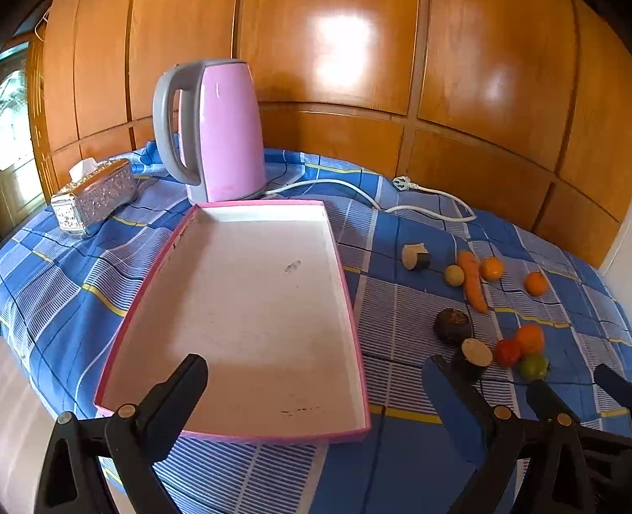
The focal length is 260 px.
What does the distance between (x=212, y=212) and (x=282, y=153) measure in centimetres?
24.5

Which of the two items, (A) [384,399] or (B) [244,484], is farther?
(A) [384,399]

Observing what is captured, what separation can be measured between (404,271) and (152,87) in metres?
0.767

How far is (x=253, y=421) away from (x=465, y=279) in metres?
0.282

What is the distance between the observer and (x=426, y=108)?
423 mm

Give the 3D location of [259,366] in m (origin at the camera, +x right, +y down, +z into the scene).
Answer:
(-0.043, 0.084, 0.182)

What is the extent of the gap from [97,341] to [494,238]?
24.13 inches

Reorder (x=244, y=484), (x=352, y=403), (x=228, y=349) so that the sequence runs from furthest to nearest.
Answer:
(x=228, y=349), (x=352, y=403), (x=244, y=484)

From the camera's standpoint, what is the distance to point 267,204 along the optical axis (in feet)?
1.151

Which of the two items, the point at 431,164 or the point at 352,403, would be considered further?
the point at 431,164

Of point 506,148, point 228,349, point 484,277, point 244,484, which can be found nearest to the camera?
point 244,484

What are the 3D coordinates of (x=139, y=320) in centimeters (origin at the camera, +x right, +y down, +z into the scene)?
(-15.8, 5.3, 18.5)

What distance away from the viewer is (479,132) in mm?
414

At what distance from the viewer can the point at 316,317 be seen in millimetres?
227

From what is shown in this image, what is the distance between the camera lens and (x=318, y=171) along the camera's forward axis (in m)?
0.529

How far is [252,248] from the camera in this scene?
0.305m

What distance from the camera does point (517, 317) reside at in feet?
0.825

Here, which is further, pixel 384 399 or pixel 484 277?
pixel 484 277

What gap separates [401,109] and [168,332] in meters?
0.536

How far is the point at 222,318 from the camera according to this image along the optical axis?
0.708 feet

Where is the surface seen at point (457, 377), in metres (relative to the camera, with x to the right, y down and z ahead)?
(0.055, 0.045, 0.080)

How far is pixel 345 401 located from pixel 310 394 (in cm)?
2.6

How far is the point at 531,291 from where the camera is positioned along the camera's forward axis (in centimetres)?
28.8
